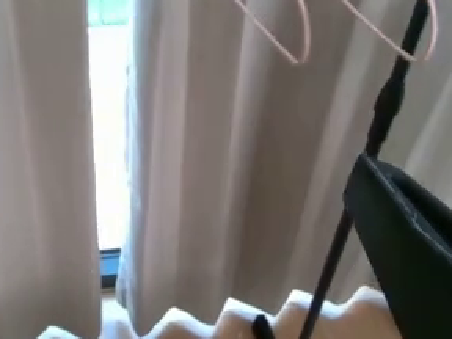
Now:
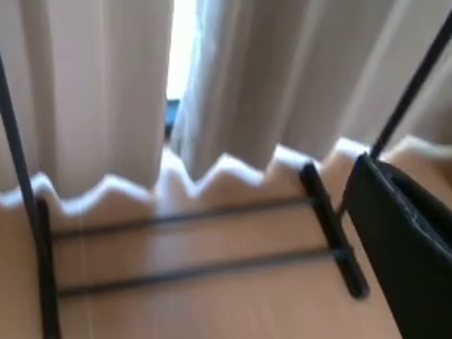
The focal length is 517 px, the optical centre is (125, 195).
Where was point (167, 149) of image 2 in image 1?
[111, 301]
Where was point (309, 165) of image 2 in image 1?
[261, 319]
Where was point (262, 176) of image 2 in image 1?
[213, 330]
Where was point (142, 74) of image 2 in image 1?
[74, 229]
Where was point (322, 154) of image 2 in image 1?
[273, 307]
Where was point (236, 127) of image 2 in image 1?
[180, 280]
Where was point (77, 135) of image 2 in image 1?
[12, 288]
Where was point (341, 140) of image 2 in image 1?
[294, 292]
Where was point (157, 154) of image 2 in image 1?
[98, 307]
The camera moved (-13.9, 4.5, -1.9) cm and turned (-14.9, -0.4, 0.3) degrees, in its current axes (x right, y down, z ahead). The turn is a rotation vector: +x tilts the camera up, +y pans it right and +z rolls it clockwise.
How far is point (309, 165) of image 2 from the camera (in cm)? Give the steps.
Same point in image 1: (261, 319)
Lens distortion: small
Corrected for the turn = (261, 319) rotated by (14.9, 0.4, -0.3) degrees = (261, 182)
Parallax in x = 261 - 309 = -48 px
Pixels from centre = 261 - 125 = 136 px
Depth = (focal length × move right - pixels from centre × move ahead) / parallax = (517 × (-13.9) - 136 × (-1.9)) / (-48) = (-7186.3 - (-258.4)) / (-48) = -6927.9 / (-48) = 144.3 cm
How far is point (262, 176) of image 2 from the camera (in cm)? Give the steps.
Same point in image 1: (213, 330)
Lens distortion: small
Corrected for the turn = (213, 330) rotated by (14.9, 0.4, -0.3) degrees = (214, 192)
Parallax in x = 214 - 262 = -48 px
Pixels from centre = 214 - 125 = 89 px
Depth = (focal length × move right - pixels from centre × move ahead) / parallax = (517 × (-13.9) - 89 × (-1.9)) / (-48) = (-7186.3 - (-169.1)) / (-48) = -7017.2 / (-48) = 146.2 cm
